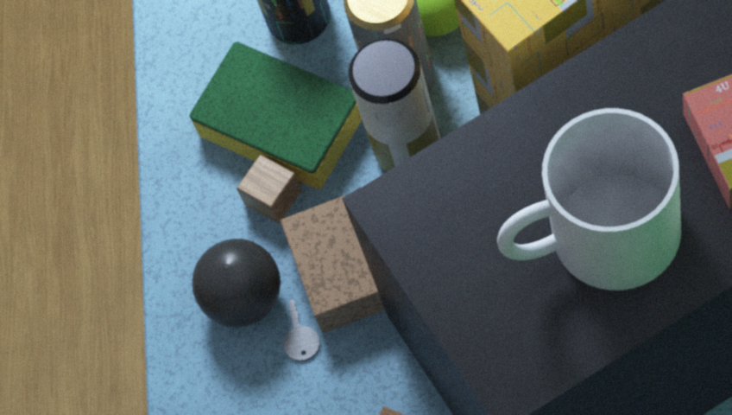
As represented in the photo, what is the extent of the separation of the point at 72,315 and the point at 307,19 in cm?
109.4

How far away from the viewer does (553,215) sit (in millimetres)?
1285

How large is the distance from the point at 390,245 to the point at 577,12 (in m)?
0.21

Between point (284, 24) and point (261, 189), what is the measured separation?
142 millimetres

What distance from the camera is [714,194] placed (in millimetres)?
1354

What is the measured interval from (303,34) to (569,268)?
1.375 ft

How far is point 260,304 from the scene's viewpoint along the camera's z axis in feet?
5.11

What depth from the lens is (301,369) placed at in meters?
1.58

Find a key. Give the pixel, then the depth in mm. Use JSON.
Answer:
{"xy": [300, 339], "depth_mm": 1586}

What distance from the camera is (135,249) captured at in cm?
269.0

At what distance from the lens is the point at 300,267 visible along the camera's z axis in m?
1.57

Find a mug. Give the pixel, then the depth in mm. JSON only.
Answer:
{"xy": [606, 190], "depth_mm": 1362}

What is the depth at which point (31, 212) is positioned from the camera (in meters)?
2.73

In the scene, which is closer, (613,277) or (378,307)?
(613,277)

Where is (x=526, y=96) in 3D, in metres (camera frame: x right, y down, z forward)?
(0.107, -0.074, 1.403)

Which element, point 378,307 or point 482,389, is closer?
point 482,389

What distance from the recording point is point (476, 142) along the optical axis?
1395mm

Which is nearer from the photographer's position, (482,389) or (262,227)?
(482,389)

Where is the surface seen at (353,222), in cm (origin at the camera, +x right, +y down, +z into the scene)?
(-0.8, 1.0, 141.3)
